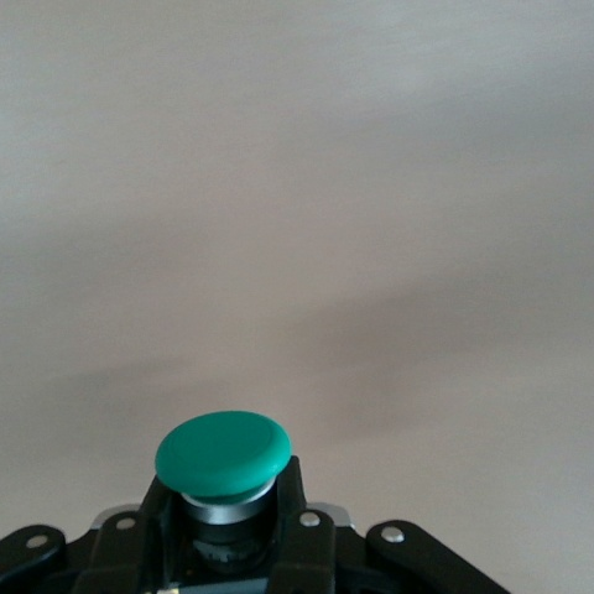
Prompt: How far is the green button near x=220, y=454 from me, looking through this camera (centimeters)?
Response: around 12.9 cm

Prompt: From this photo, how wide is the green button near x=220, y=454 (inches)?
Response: around 1.4 in

